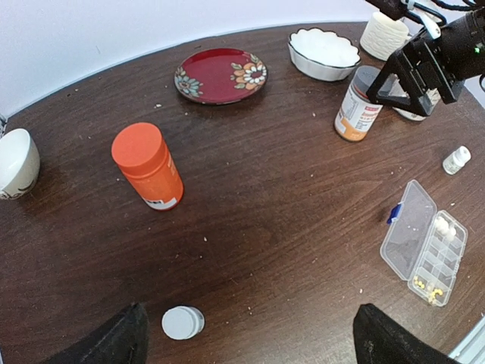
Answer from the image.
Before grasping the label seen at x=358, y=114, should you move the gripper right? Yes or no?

yes

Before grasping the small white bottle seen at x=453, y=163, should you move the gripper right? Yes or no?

yes

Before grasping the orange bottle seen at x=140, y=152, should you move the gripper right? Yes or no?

no

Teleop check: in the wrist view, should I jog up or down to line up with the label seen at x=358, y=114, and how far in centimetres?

up: 5.1 centimetres

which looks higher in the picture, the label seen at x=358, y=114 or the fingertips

the label seen at x=358, y=114

